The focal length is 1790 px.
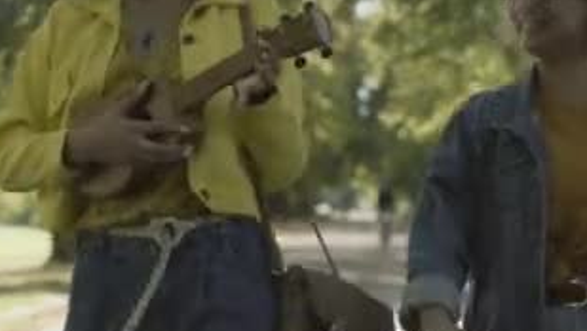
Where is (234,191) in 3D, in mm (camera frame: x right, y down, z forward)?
(-99, 43, 3011)

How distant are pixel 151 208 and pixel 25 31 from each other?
2273 centimetres

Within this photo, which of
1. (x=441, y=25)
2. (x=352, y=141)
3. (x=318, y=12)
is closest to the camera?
(x=318, y=12)

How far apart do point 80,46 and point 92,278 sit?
1.33 feet

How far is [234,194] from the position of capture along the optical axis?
301cm

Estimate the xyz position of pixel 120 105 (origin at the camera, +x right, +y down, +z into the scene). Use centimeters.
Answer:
(-29, -10, 297)

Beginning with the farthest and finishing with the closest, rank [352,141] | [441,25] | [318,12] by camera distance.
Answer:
[352,141], [441,25], [318,12]

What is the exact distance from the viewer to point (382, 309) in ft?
10.3

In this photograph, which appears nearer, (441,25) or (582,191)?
(582,191)

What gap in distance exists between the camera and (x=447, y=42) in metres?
28.2

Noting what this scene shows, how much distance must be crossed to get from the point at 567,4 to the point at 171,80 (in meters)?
0.77

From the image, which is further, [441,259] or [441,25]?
[441,25]

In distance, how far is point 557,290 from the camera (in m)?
3.20

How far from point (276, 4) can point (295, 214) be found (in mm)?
383

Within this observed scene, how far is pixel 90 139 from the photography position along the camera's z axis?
2.96 meters

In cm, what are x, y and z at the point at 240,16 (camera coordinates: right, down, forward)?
(-9, -26, 311)

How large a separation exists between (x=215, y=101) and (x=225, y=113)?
2 centimetres

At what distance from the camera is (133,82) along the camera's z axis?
3097 millimetres

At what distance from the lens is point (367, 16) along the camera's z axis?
40099 mm

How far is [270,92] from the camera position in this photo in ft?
9.60

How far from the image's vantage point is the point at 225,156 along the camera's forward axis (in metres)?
3.01

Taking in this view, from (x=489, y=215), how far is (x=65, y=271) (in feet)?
110
